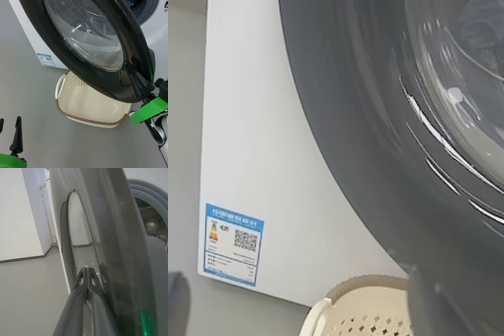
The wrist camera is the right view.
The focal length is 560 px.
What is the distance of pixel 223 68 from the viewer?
0.48 meters

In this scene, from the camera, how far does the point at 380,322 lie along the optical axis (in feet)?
1.81

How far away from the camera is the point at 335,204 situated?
1.760 feet

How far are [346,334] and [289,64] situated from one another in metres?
0.27

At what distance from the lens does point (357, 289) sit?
0.52 metres

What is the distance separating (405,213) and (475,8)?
170mm

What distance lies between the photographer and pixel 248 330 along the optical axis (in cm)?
61.7

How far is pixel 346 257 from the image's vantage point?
57.4 centimetres

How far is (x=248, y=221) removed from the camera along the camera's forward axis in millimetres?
575

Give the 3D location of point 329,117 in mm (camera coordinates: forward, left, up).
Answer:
(444, 5, 39)

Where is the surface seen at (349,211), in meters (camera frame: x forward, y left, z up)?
(0.537, -0.014, -0.044)

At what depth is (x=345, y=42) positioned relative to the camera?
0.41m

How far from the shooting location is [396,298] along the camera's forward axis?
53.5 centimetres

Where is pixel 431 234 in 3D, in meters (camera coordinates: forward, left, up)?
(0.458, -0.078, -0.056)
